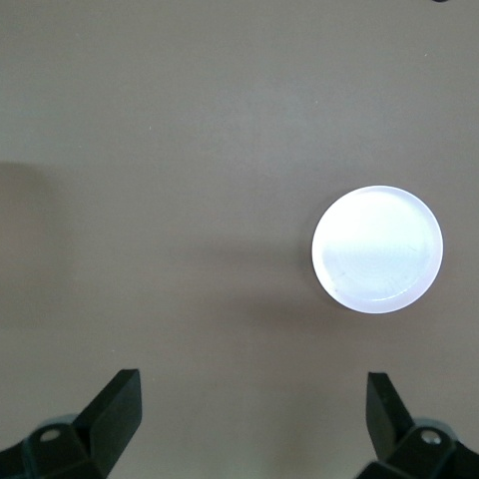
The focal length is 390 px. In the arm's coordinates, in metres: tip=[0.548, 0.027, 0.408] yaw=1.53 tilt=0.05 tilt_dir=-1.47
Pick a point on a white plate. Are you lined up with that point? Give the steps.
White plate: pixel (376, 246)
Going straight down, the gripper lands at: (288, 247)
Offset right in the picture ≈ 0.129 m
Offset up in the picture ≈ 0.000 m
Picture right, in the arm's axes = (cos(yaw), sin(yaw)) = (cos(1.53), sin(1.53)) = (0.041, 0.999)
Picture up, in the arm's axes = (-sin(yaw), cos(yaw)) = (-0.999, 0.041)
Move = offset right × picture right + offset up × picture up = 0.129 × (0.041, 0.999) + 0.000 × (-0.999, 0.041) = (0.005, 0.129) m
New position = tip + move = (0.548, 0.027) + (0.005, 0.129) = (0.553, 0.156) m
Length of the move = √(0.005² + 0.129²) = 0.129 m
Lined up (within 0.02 m)? 0.129 ≥ 0.02, so no
